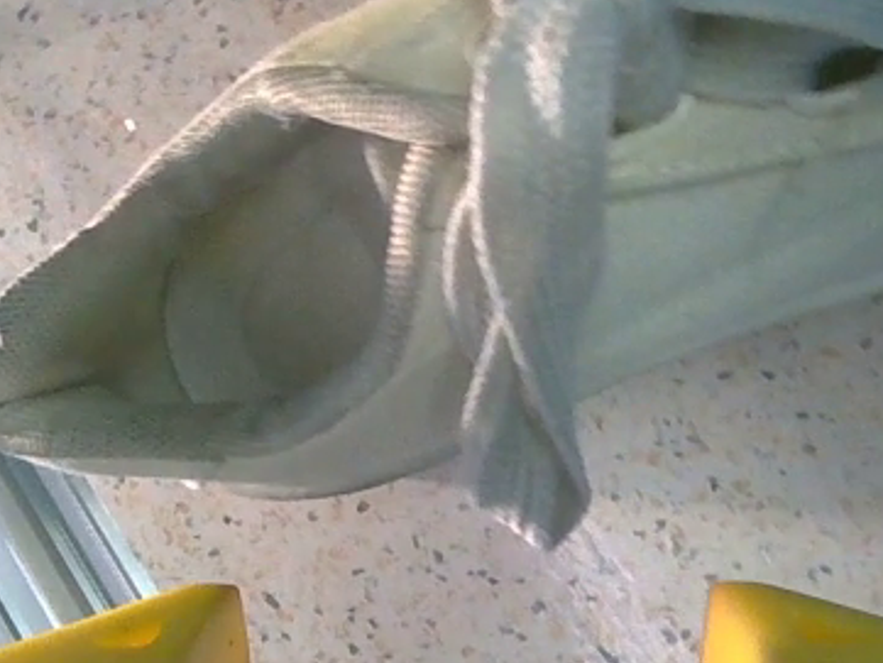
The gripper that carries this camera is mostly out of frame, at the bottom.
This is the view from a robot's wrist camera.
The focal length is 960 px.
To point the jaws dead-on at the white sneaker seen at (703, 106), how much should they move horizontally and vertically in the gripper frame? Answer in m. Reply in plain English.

Aligning the claw with the white sneaker seen at (703, 106) in the tool frame takes 0.029 meters to the right and 0.038 meters up.

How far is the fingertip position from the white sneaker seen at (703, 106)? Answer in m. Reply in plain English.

Right now, the white sneaker seen at (703, 106) is 0.069 meters from the gripper tips.

